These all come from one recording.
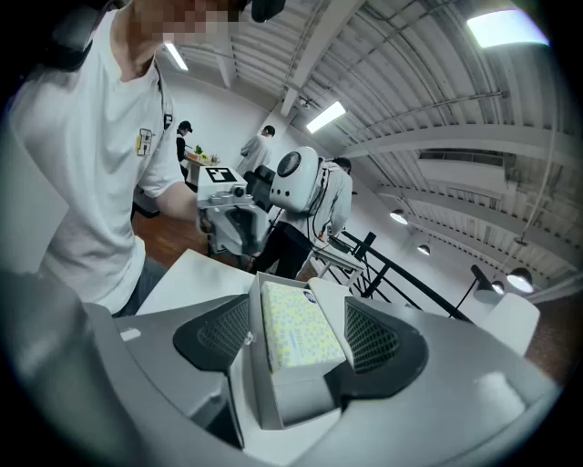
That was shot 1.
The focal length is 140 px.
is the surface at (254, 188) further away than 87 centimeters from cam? Yes
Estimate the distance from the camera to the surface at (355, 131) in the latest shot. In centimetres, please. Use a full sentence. From where the picture was taken, the surface at (355, 131) in the latest shot is about 247.5 centimeters away.
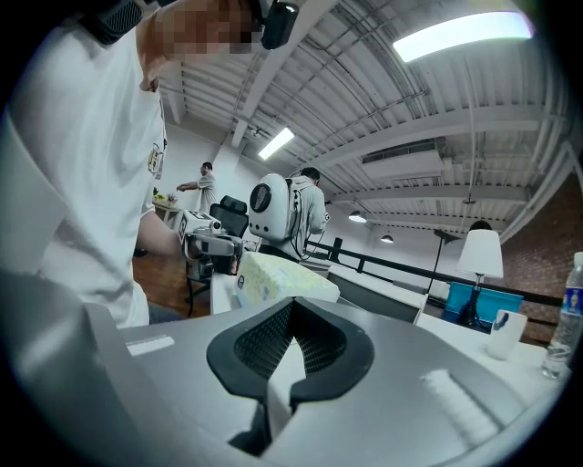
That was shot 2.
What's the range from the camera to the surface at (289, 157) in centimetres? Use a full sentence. The camera's distance to the surface at (289, 157) comes out to 345.5 centimeters.
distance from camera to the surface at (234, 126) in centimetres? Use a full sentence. Relative to the camera, the surface at (234, 126) sits at a depth of 265.2 centimeters.
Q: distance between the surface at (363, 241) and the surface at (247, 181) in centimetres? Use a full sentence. The direct distance between the surface at (363, 241) and the surface at (247, 181) works out to 449.4 centimeters.
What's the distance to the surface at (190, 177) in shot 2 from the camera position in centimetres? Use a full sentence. The surface at (190, 177) in shot 2 appears at a camera distance of 272.2 centimeters.
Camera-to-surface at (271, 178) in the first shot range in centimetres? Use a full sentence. From the lens, the surface at (271, 178) in the first shot is about 171.7 centimeters away.
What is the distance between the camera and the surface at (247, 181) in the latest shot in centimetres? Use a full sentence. The z-distance from the camera to the surface at (247, 181) in the latest shot is 346.1 centimeters.
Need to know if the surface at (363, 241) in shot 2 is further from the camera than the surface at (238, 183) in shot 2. Yes
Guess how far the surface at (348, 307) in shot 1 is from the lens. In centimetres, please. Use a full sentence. In camera coordinates, the surface at (348, 307) in shot 1 has a depth of 8.4 centimeters.
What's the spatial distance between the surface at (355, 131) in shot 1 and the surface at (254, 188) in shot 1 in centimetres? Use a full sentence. A string stretched from the surface at (355, 131) in shot 1 to the surface at (254, 188) in shot 1 would measure 258.7 centimeters.
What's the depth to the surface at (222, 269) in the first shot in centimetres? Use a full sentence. In camera coordinates, the surface at (222, 269) in the first shot has a depth of 28.2 centimeters.
